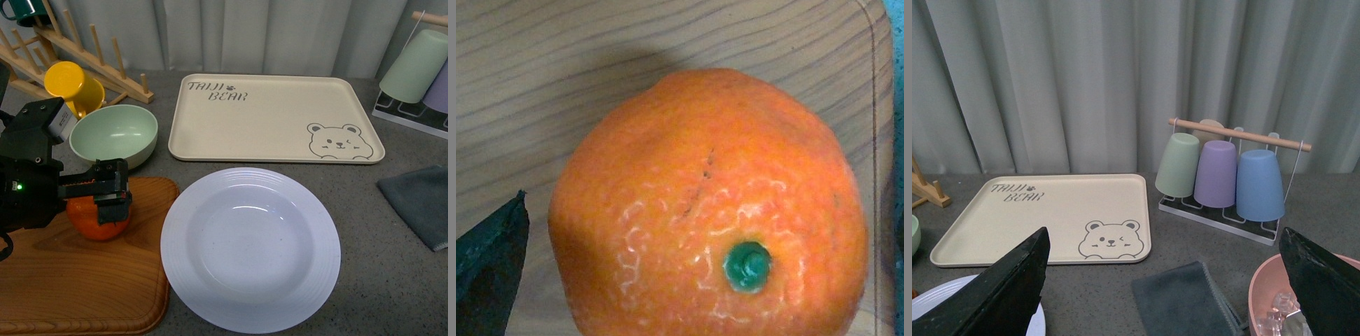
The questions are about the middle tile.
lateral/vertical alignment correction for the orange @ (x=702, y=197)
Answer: 0.005 metres left, then 0.020 metres up
